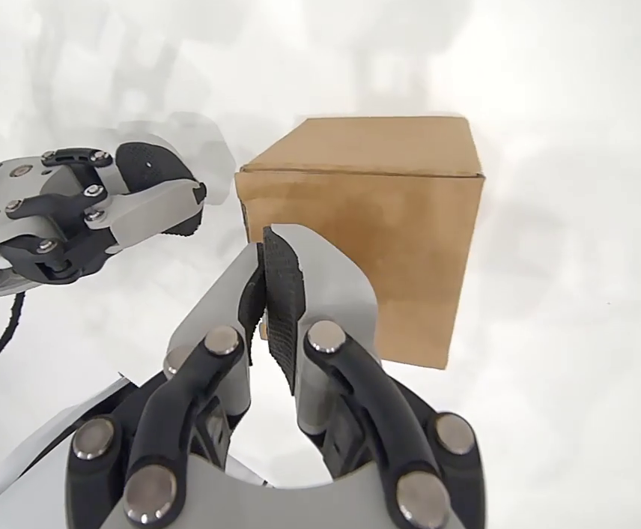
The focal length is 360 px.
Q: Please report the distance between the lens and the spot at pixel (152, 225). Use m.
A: Around 0.177 m.
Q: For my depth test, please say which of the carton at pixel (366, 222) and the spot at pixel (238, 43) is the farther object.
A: The farther one is the spot at pixel (238, 43).
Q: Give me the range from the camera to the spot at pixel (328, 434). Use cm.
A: The camera is 9.3 cm from the spot at pixel (328, 434).
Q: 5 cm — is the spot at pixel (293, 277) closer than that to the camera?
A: no
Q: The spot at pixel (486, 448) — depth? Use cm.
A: About 29.4 cm.
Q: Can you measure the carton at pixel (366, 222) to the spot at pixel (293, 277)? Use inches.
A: Close to 1.6 in.
